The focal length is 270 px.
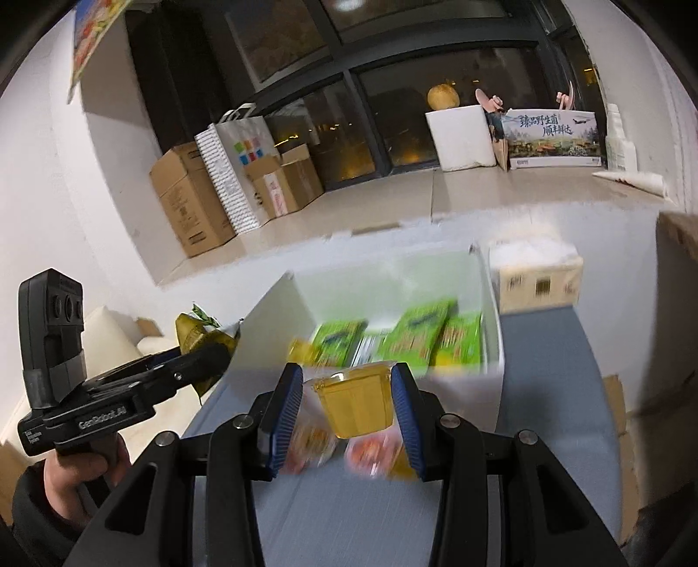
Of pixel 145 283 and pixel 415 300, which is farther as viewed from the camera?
pixel 145 283

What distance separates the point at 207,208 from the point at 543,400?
3.122 ft

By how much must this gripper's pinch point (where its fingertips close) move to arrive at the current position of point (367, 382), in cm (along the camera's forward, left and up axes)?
(-1.5, -0.9, 0.1)

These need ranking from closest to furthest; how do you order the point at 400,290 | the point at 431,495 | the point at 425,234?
1. the point at 431,495
2. the point at 400,290
3. the point at 425,234

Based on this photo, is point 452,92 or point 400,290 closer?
point 400,290

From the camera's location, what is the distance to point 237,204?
0.80 metres

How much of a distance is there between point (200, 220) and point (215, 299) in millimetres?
309

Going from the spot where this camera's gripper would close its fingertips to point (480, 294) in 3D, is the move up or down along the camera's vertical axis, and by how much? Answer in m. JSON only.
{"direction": "up", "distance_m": 0.046}

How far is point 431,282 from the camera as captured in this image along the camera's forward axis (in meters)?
0.35

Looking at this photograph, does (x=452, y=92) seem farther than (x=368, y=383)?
Yes

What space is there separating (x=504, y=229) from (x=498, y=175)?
0.26m

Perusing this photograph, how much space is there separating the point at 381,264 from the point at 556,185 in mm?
394

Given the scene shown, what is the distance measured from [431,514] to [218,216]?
0.93 m

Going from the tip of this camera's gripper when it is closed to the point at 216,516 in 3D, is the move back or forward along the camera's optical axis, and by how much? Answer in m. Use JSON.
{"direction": "back", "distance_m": 0.089}

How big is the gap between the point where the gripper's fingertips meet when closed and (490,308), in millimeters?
160

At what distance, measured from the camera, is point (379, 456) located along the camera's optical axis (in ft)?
0.70

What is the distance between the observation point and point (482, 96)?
1.816 feet

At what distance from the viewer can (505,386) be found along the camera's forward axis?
25.0 cm

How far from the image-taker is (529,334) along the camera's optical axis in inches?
11.49

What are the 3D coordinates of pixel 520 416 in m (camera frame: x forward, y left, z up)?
(0.213, -0.180, -0.117)

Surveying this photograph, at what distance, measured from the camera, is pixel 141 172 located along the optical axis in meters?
0.70

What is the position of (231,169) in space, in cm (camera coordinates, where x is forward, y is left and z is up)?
(72.1, 35.5, 41.8)

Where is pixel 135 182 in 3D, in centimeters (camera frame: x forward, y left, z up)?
(68.1, 75.7, 43.1)

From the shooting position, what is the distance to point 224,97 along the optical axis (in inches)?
39.48

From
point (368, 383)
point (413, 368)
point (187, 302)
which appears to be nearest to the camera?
point (368, 383)

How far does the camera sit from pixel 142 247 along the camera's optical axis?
29.18 inches

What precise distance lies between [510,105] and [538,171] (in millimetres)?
336
